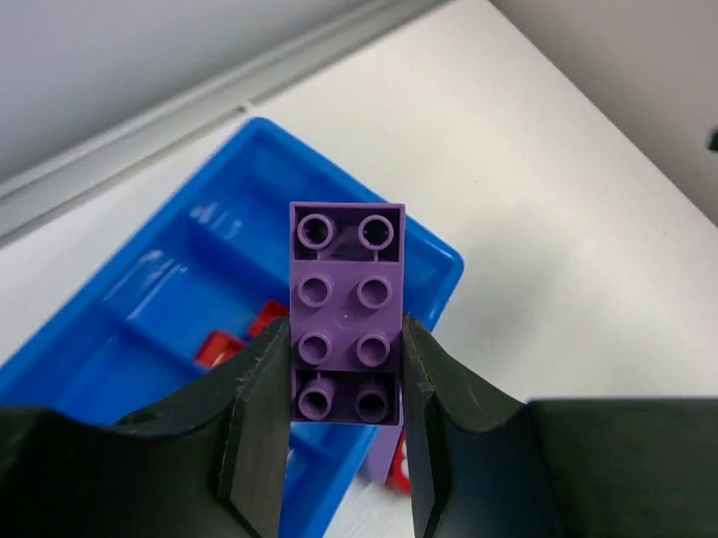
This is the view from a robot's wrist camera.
Operator: Find the distance between the surface at x=302, y=309 and the camera.
(1) 2.9 cm
(2) 12.6 cm
(3) 6.0 cm
Robot: (2)
Operator: I need to know: is the surface at x=422, y=375 over 4 cm from the camera?
(1) Yes
(2) No
Robot: (1)
Operator: Judge whether the surface at x=68, y=190 lies more than 20 cm away from the camera.
(1) No
(2) Yes
Robot: (2)
